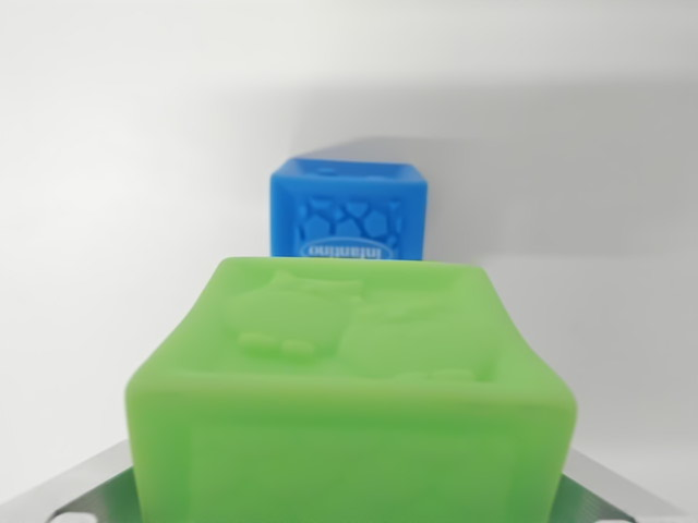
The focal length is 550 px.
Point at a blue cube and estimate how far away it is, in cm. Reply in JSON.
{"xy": [335, 209], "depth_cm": 19.1}
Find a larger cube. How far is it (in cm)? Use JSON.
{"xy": [323, 391], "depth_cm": 7.0}
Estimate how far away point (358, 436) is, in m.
0.072
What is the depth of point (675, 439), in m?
0.272
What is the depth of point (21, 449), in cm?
27.8
